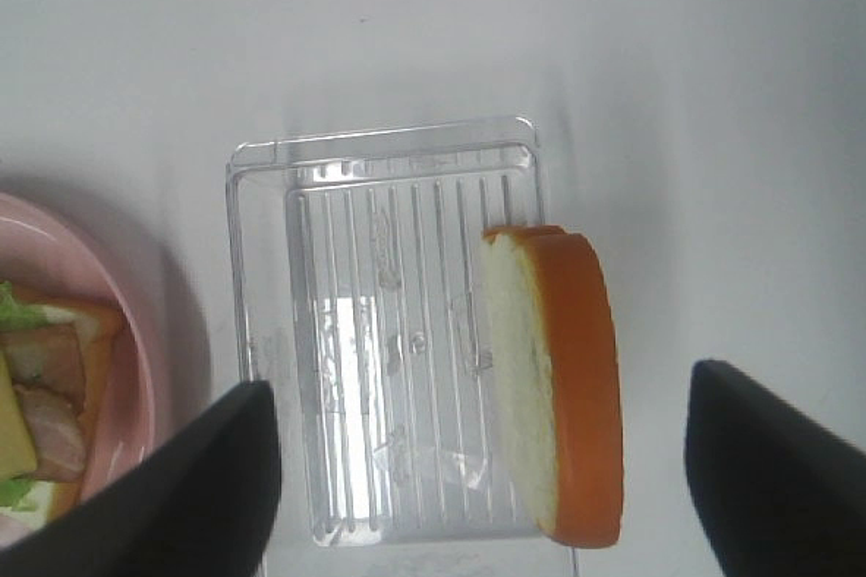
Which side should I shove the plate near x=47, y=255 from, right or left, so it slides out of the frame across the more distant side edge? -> left
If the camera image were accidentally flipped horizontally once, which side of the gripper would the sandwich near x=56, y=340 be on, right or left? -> right
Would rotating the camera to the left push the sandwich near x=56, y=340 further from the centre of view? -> no
